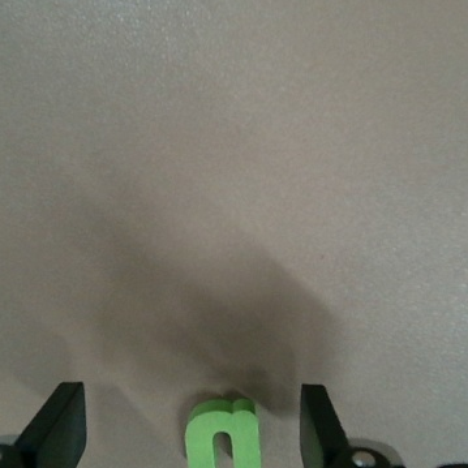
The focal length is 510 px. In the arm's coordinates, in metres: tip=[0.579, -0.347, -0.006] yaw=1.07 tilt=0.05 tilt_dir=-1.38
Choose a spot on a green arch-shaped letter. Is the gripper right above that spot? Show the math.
Green arch-shaped letter: pixel (214, 416)
Spot straight below the gripper: (191, 423)
Error right in the picture ~ 0.008 m
Error up in the picture ~ 0.006 m
Picture right, in the arm's axes = (cos(yaw), sin(yaw)) = (cos(1.07), sin(1.07)) = (0.480, 0.877)
Picture up, in the arm's axes = (-sin(yaw), cos(yaw)) = (-0.877, 0.480)
Move = error right * picture right + error up * picture up = 0.008 * (0.480, 0.877) + 0.006 * (-0.877, 0.480) = (-0.001, 0.010) m
Goal = tip + move = (0.579, -0.347) + (-0.001, 0.010) = (0.578, -0.337) m
Distance to move = sqrt((-0.001)**2 + 0.010**2) = 0.010 m
Lined up (within 0.02 m)? 0.010 < 0.02, so yes
